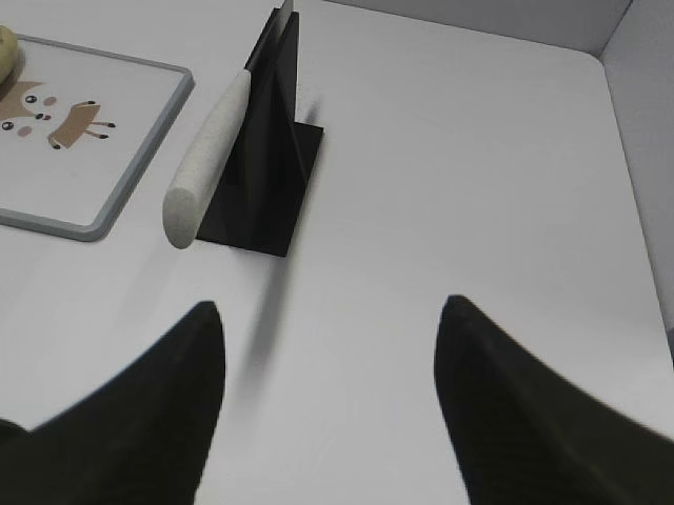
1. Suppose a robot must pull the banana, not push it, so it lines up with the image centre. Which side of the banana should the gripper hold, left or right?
right
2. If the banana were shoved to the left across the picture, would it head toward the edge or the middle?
the edge
